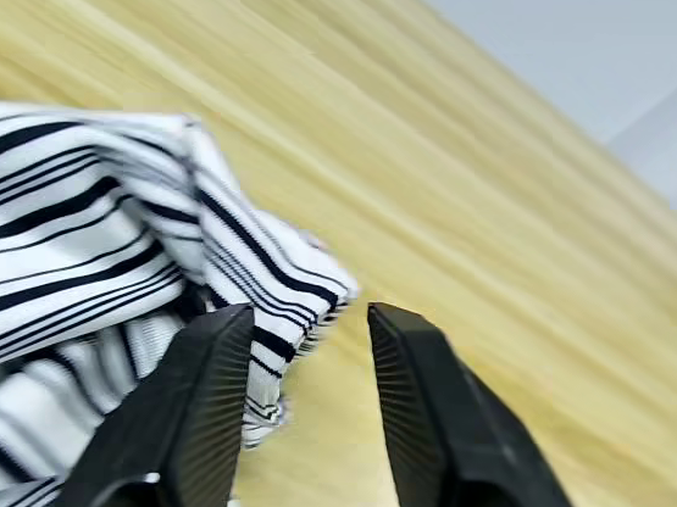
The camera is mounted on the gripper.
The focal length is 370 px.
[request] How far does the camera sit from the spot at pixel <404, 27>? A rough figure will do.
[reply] ~50 cm.
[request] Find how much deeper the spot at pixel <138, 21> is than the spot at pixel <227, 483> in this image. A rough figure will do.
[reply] ~17 cm.
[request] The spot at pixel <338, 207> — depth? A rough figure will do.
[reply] ~23 cm.
